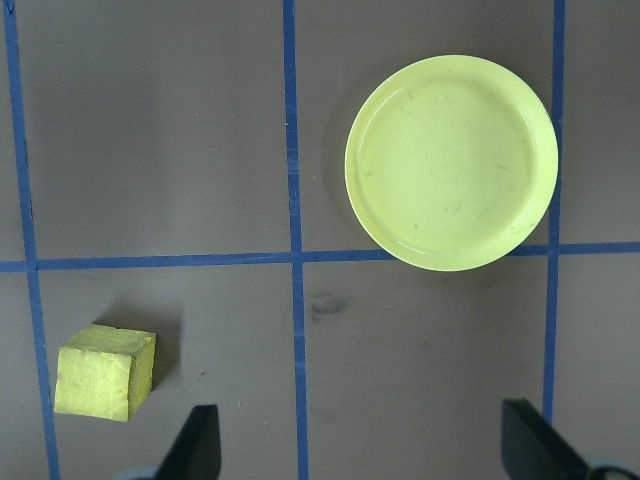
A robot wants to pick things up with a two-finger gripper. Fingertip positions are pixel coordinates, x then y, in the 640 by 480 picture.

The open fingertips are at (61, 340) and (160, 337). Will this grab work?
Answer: Yes

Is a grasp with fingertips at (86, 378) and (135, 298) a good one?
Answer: No

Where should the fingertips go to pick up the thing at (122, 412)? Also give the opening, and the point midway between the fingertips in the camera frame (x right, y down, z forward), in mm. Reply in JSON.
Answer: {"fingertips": [[65, 337], [157, 372]], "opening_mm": 85, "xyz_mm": [-186, 101, 405]}

